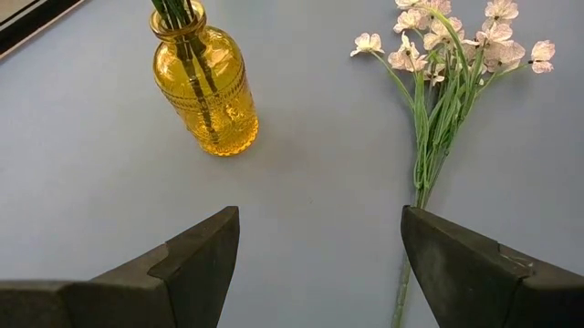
tool tip to the pale blossom @ x=544, y=49, distance please
Answer in centimeters. Number only. 31.0
